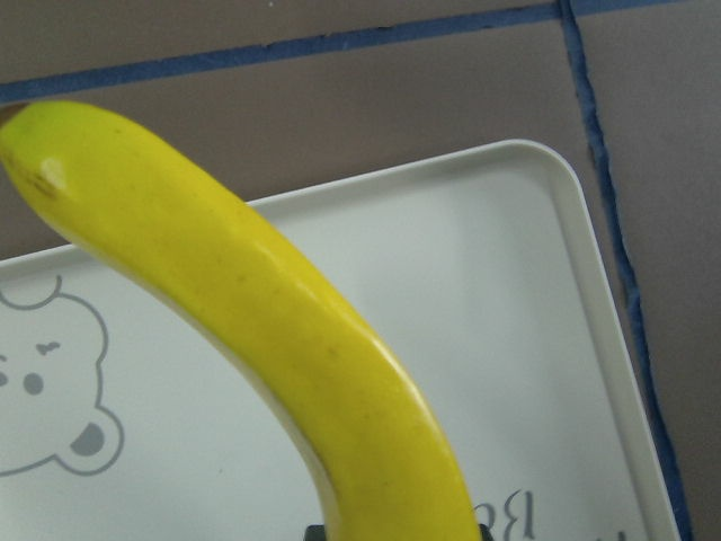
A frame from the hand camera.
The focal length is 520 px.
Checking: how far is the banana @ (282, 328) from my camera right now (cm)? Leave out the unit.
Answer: 10.5
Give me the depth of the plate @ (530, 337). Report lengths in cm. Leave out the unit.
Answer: 27.9
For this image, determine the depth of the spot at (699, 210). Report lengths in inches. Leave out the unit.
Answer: 11.5
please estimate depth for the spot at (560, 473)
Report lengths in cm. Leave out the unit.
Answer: 27.8
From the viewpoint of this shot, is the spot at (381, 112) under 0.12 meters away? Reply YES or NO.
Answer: NO.
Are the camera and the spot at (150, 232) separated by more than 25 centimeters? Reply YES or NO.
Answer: NO.
